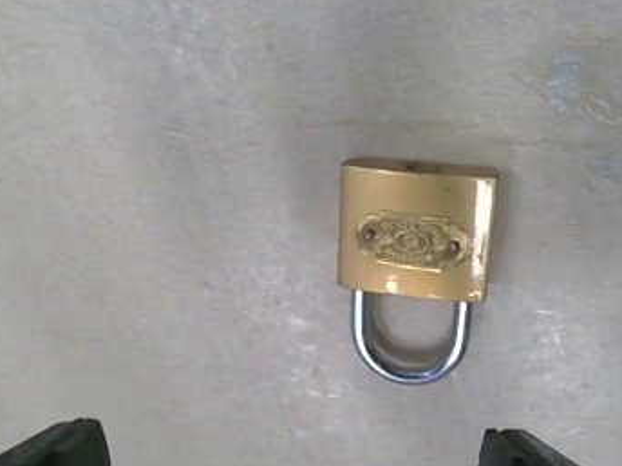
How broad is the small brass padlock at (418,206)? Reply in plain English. Width-wise, the small brass padlock at (418,206) comes in at 3.5 cm.
